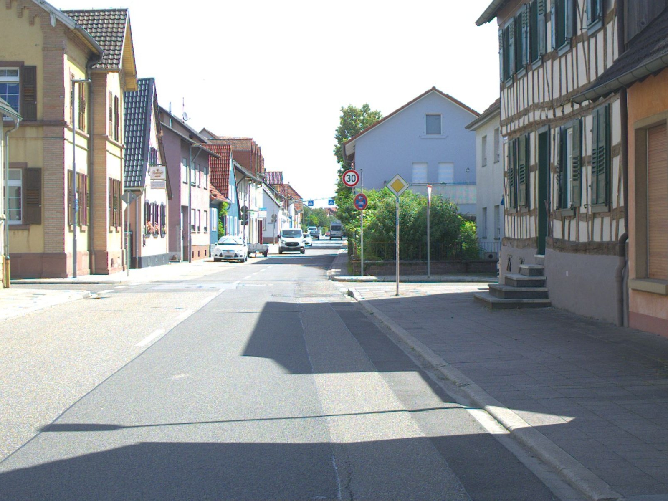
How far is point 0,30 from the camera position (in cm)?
4610

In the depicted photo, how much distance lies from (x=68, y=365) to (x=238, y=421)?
5.24m

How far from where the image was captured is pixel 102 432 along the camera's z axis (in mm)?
10779

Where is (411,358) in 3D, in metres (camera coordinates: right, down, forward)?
(0.94, 1.29, 17.27)

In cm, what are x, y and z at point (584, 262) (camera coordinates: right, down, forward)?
(417, 20, 2393)

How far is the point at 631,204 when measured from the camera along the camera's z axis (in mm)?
20838

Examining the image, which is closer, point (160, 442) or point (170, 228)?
point (160, 442)

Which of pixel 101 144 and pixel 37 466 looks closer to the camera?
pixel 37 466

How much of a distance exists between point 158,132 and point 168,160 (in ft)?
12.0

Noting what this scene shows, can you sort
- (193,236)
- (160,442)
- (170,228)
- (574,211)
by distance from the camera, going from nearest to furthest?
(160,442) → (574,211) → (170,228) → (193,236)

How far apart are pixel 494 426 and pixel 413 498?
128 inches

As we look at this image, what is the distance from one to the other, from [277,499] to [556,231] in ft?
67.3

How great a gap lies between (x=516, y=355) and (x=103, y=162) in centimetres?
3725

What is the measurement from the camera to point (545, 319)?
23.1 m

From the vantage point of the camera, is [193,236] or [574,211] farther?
[193,236]

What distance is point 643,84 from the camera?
55.3ft

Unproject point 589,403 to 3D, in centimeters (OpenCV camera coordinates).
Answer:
(221, 132, 1244)

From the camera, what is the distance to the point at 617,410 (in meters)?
11.9

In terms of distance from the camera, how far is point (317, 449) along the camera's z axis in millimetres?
10030

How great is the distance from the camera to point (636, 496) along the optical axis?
26.6 feet

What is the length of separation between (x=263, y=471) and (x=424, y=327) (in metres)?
13.6

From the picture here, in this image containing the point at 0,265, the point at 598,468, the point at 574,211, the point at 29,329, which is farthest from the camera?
the point at 0,265

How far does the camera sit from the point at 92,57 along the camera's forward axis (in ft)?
165
